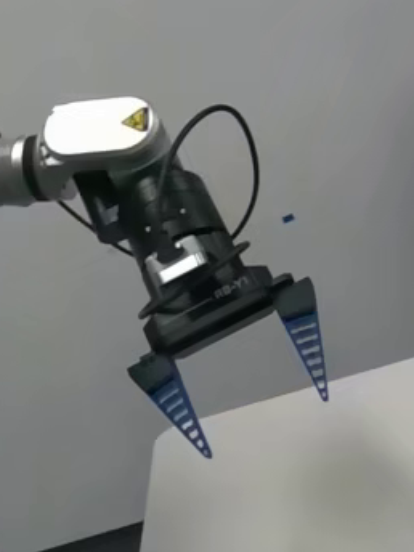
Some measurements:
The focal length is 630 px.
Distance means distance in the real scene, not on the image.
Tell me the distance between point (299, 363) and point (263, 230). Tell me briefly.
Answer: ~0.42 m
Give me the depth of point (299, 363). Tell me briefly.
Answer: 1.87 m.
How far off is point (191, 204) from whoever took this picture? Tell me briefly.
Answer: Looks like 0.56 m.
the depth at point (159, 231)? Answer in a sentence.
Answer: Point (159, 231) sits about 0.55 m away.
